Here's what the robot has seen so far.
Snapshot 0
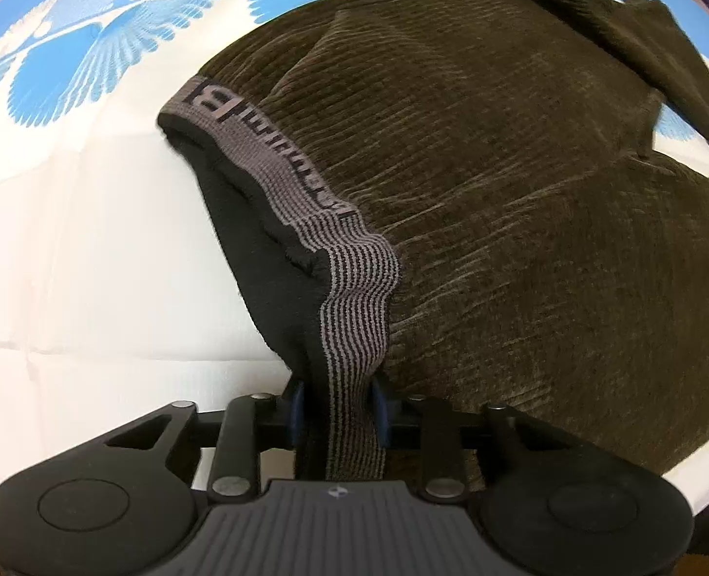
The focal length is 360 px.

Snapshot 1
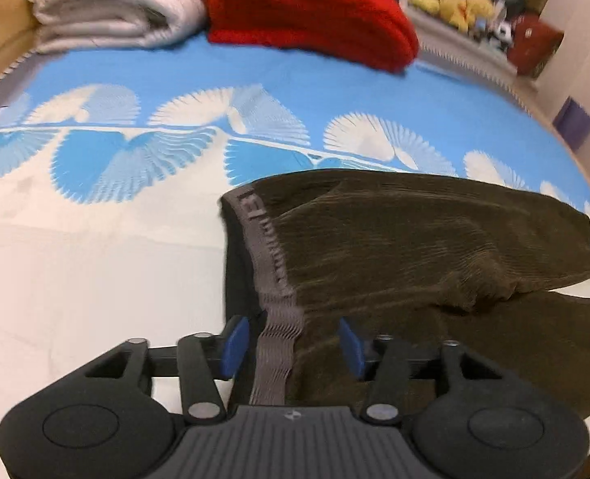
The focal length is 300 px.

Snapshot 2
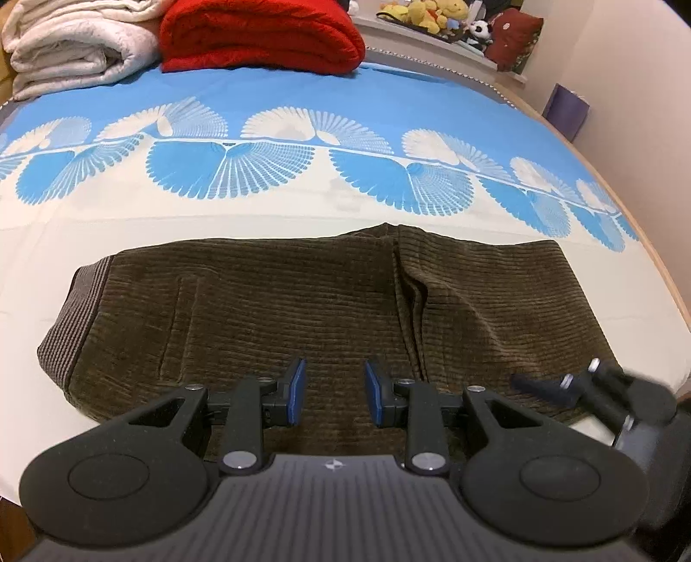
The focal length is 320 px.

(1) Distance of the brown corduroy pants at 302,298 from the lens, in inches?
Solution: 11.5 inches
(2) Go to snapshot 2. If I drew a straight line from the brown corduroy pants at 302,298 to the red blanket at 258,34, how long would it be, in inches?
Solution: 29.2 inches
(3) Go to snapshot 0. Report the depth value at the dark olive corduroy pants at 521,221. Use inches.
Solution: 7.3 inches
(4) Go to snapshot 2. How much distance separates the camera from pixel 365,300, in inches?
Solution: 12.1 inches
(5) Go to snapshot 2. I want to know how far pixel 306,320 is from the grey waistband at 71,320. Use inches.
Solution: 8.4 inches
